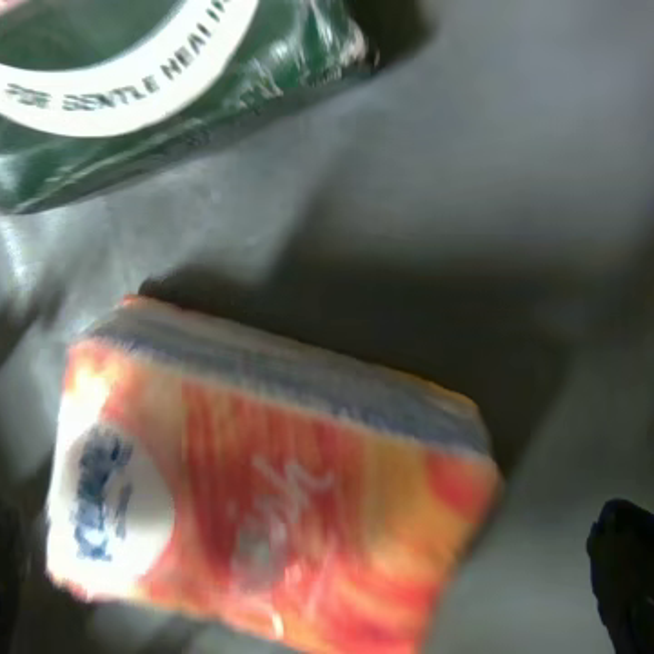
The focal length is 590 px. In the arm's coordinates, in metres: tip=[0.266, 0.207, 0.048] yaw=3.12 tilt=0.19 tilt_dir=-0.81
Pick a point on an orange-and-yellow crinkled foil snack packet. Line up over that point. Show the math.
Orange-and-yellow crinkled foil snack packet: at (275, 491)
Where the gripper would land: (299, 525)
Error right in the picture ~ -0.004 m
Error up in the picture ~ 0.006 m
Picture right, in the arm's axes = (cos(yaw), sin(yaw)) = (cos(3.12), sin(3.12)) = (-1.000, 0.022)
Picture up, in the arm's axes = (-sin(yaw), cos(yaw)) = (-0.022, -1.000)
Move = error right * picture right + error up * picture up = -0.004 * (-1.000, 0.022) + 0.006 * (-0.022, -1.000) = (0.004, -0.006) m
Goal = tip + move = (0.266, 0.207) + (0.004, -0.006) = (0.270, 0.201) m
Distance to move = sqrt(0.004**2 + (-0.006)**2) = 0.007 m
Lined up to begin with (within 0.02 m)? 0.007 < 0.02, so yes
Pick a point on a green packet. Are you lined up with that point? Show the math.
Green packet: at (93, 84)
Where the gripper would land: (299, 525)
Error right in the picture ~ -0.032 m
Error up in the picture ~ 0.068 m
Picture right, in the arm's axes = (cos(yaw), sin(yaw)) = (cos(3.12), sin(3.12)) = (-1.000, 0.022)
Picture up, in the arm's axes = (-sin(yaw), cos(yaw)) = (-0.022, -1.000)
Move = error right * picture right + error up * picture up = -0.032 * (-1.000, 0.022) + 0.068 * (-0.022, -1.000) = (0.031, -0.069) m
Goal = tip + move = (0.266, 0.207) + (0.031, -0.069) = (0.297, 0.138) m
Distance to move = sqrt(0.031**2 + (-0.069)**2) = 0.076 m
Lined up (within 0.02 m)? 0.076 >= 0.02, so no
